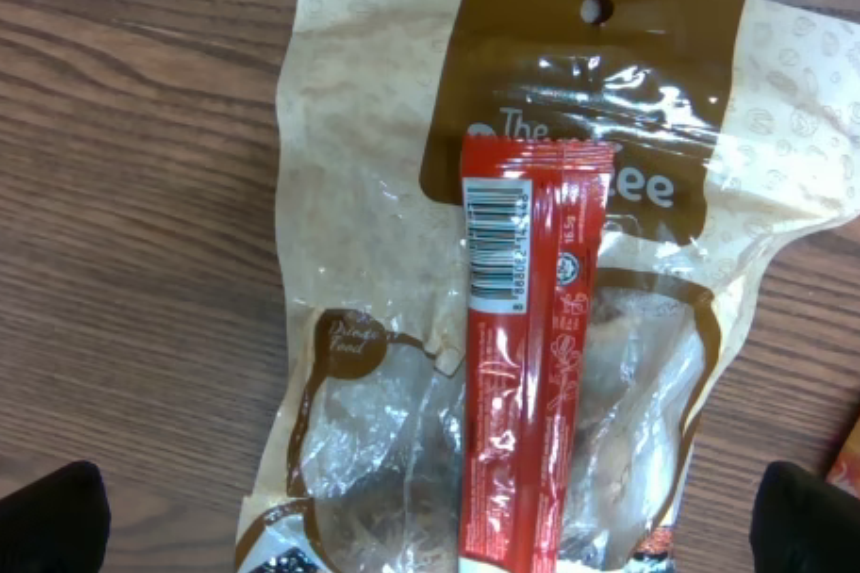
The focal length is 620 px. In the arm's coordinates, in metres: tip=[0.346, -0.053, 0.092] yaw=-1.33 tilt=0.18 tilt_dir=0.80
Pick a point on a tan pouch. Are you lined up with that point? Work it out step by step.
Tan pouch: at (381, 166)
Spot straight below the gripper: (442, 328)
Error right in the picture ≈ -0.016 m
Error up in the picture ≈ 0.041 m
Picture right, in the arm's axes = (cos(yaw), sin(yaw)) = (cos(-1.33), sin(-1.33)) = (0.238, -0.971)
Picture up, in the arm's axes = (-sin(yaw), cos(yaw)) = (0.971, 0.238)
Move = error right · picture right + error up · picture up = -0.016 · (0.238, -0.971) + 0.041 · (0.971, 0.238) = (0.036, 0.025) m
New position = tip + move = (0.346, -0.053) + (0.036, 0.025) = (0.382, -0.028) m
Length of the move = √(0.036² + 0.025²) = 0.044 m
Lined up (within 0.02 m)? 0.044 ≥ 0.02, so no
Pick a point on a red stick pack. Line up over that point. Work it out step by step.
Red stick pack: at (521, 374)
Spot straight below the gripper: (442, 328)
Error right in the picture ≈ 0.021 m
Error up in the picture ≈ -0.008 m
Picture right, in the arm's axes = (cos(yaw), sin(yaw)) = (cos(-1.33), sin(-1.33)) = (0.238, -0.971)
Picture up, in the arm's axes = (-sin(yaw), cos(yaw)) = (0.971, 0.238)
Move = error right · picture right + error up · picture up = 0.021 · (0.238, -0.971) + (-0.008) · (0.971, 0.238) = (-0.003, -0.022) m
New position = tip + move = (0.346, -0.053) + (-0.003, -0.022) = (0.343, -0.075) m
Length of the move = √((-0.003)² + (-0.022)²) = 0.022 m
Lined up already (within 0.02 m)? 0.022 ≥ 0.02, so no
